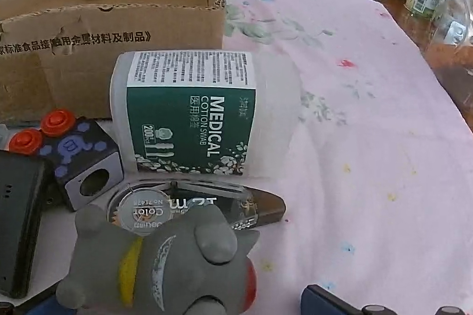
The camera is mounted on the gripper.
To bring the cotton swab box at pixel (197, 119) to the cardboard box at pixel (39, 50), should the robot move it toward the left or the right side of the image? left
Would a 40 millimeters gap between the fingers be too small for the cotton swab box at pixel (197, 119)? yes
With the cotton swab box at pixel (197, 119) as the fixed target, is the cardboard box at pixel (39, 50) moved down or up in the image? down
